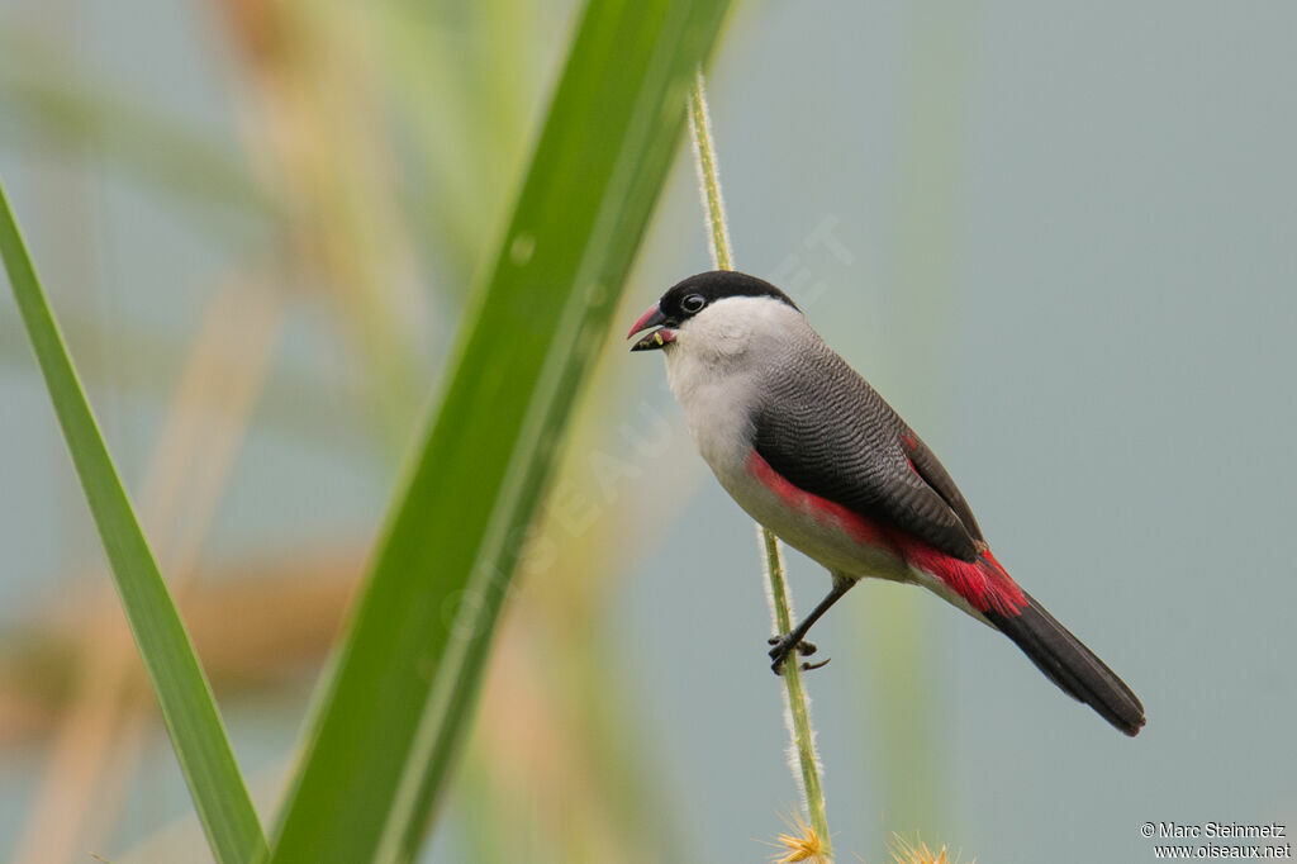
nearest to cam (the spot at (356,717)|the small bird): The spot at (356,717)
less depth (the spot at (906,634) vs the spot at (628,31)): The spot at (628,31)
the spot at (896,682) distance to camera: 39.5 cm
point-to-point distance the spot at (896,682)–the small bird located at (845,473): 9.2 cm
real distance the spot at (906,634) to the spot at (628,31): 22.3 cm
